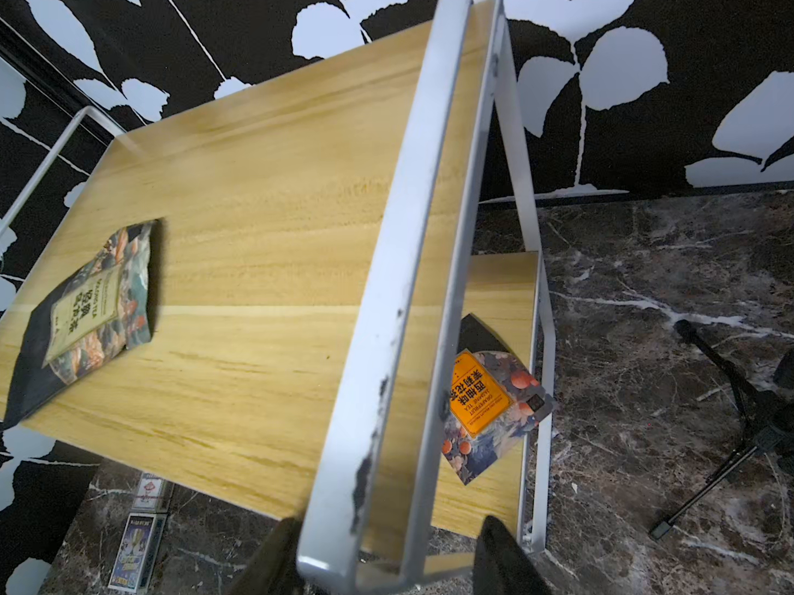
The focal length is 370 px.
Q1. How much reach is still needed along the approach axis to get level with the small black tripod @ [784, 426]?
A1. 13.4 cm along the approach axis.

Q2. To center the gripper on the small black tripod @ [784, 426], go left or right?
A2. The answer is right.

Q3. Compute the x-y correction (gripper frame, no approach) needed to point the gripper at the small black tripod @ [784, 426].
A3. Go 27.2 cm to the right and 8.4 cm down.

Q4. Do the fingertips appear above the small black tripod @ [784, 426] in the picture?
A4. No.

